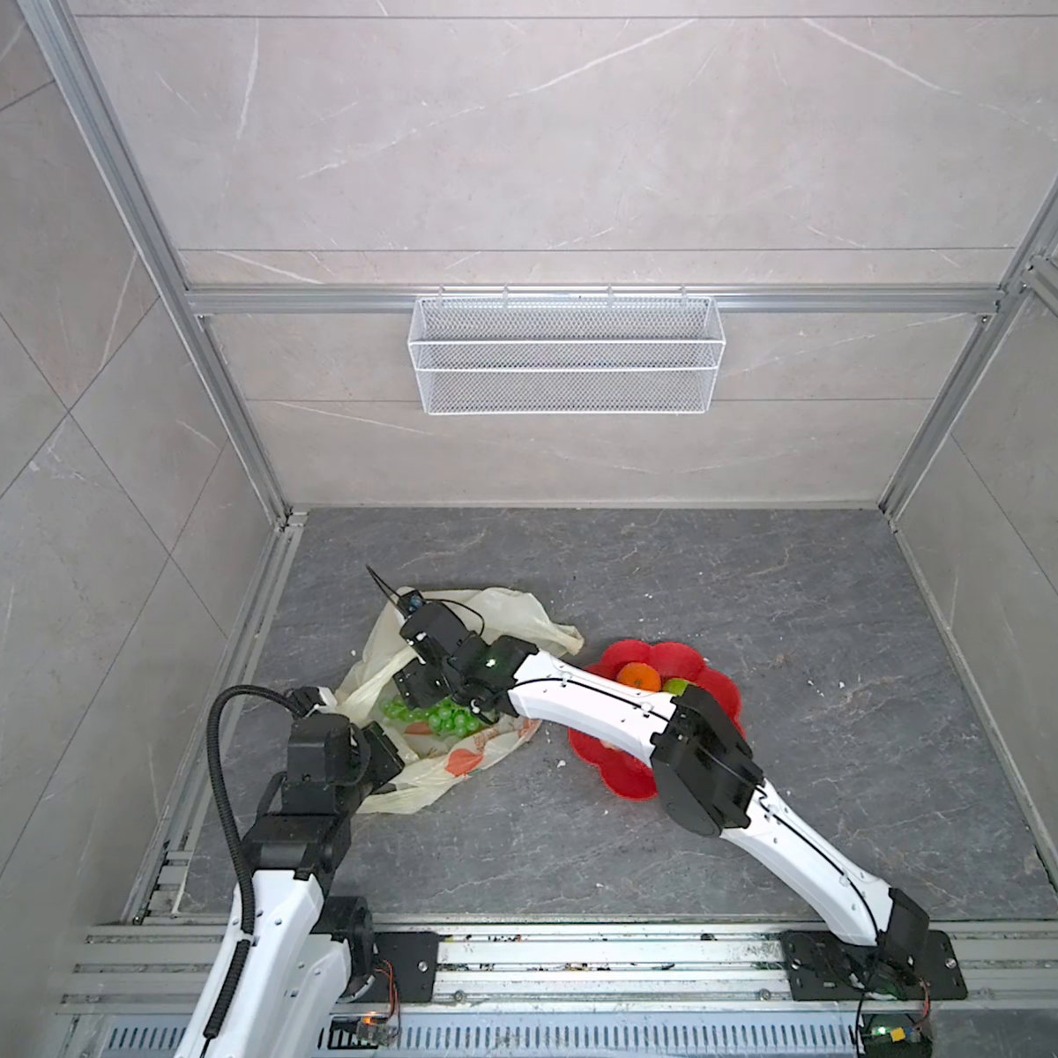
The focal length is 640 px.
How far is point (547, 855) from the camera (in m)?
0.835
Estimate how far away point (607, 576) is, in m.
1.127
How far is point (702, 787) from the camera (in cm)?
59.5
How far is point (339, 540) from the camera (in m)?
1.183
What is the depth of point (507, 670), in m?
0.706
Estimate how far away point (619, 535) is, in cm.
119.1
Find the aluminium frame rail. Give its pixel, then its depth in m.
(289, 522), 1.239 m
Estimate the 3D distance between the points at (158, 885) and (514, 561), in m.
0.688
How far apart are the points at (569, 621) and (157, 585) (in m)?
0.609
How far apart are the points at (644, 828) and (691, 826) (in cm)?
23.5
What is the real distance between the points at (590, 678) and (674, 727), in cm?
10.2
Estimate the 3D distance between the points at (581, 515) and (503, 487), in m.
0.159
